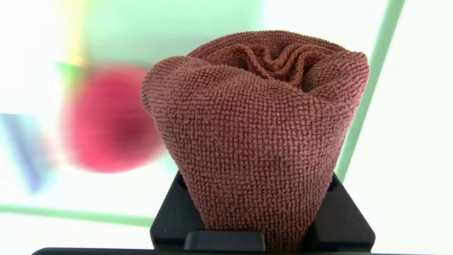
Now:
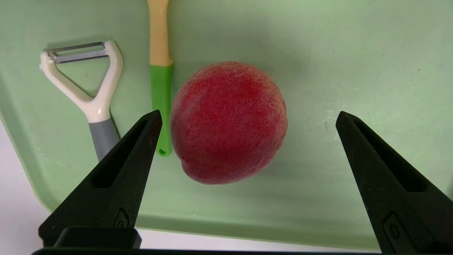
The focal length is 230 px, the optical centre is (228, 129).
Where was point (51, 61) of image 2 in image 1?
out of view
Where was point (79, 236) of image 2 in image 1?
on the gripper
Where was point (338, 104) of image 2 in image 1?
hidden
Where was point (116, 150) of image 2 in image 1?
on the gripper
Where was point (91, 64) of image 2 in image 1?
out of view
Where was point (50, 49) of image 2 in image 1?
out of view
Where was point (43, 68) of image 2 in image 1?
out of view
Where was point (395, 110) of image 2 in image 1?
hidden
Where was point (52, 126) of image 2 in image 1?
out of view
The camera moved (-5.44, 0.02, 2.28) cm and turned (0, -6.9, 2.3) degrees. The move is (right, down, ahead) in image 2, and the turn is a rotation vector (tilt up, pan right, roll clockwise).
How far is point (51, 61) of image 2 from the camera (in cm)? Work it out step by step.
In image 1: out of view, so can't triangulate
Estimated depth: about 17.6 cm
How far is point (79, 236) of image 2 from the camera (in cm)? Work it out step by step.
In image 1: it moves with the camera, so can't triangulate
Estimated depth: about 5.6 cm
